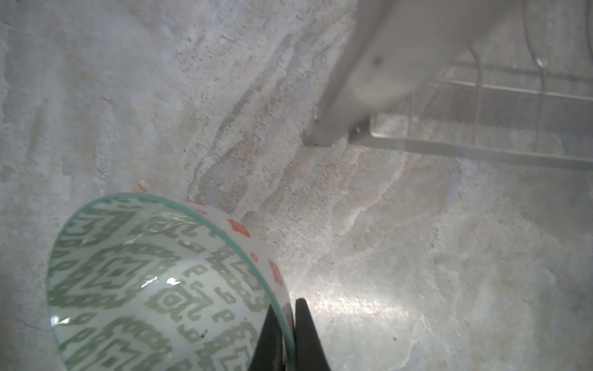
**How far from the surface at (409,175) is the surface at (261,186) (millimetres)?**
Straight-line distance, the surface at (261,186) to the surface at (409,175): 113mm.

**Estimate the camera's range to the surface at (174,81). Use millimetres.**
The camera's distance to the surface at (174,81) comes out to 147mm.

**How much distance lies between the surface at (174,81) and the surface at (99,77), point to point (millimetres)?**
The straight-line distance between the surface at (174,81) and the surface at (99,77) is 51mm.

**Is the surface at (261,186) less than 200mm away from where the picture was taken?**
yes

